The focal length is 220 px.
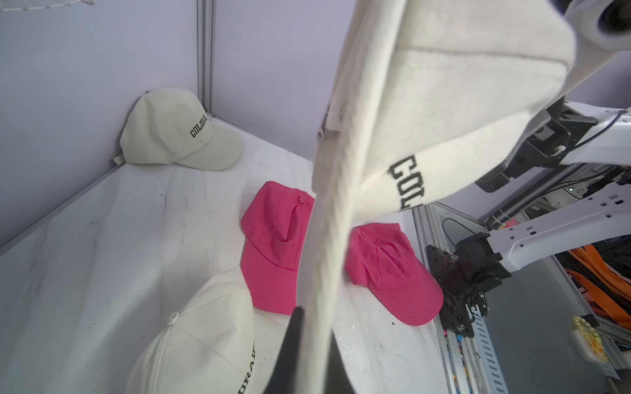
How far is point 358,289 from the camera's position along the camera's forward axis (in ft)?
1.484

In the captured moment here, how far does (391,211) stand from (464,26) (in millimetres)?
71

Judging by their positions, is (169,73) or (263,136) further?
(263,136)

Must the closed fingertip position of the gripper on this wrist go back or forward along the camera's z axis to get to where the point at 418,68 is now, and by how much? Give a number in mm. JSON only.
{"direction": "back", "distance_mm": 22}

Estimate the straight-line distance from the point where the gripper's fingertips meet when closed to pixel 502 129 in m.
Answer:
0.117

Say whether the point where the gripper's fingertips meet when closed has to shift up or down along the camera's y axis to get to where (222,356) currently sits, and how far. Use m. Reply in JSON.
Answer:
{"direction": "down", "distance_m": 0.110}

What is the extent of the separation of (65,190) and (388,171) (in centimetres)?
53.7

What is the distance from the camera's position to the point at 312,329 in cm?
6.9

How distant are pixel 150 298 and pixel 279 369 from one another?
35.9 centimetres

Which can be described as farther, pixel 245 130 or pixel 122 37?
pixel 245 130

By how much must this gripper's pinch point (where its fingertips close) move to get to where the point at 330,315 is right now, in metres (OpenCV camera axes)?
(0.006, -0.014, -0.024)

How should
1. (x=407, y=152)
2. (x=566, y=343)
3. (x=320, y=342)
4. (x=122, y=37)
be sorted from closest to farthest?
(x=320, y=342) < (x=407, y=152) < (x=122, y=37) < (x=566, y=343)

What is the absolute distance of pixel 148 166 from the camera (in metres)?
0.467

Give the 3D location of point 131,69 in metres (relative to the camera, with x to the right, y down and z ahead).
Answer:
(-0.342, -0.223, 0.422)

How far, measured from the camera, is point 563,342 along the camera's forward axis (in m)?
0.551

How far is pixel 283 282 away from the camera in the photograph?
1.270ft

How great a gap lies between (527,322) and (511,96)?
0.739 metres

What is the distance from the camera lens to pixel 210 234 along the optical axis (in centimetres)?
42.0

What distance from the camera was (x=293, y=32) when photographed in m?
0.545

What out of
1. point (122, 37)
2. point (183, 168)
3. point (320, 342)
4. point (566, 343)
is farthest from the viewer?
point (566, 343)

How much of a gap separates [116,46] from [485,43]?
52.8cm

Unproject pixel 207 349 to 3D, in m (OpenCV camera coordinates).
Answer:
(-0.109, 0.154, 0.234)

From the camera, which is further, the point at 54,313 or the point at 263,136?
the point at 263,136

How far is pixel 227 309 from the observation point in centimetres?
26.1

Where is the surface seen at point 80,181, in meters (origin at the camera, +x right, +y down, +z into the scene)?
(-0.418, -0.021, 0.400)

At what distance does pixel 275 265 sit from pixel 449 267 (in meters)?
0.402

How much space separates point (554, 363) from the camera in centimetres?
49.9
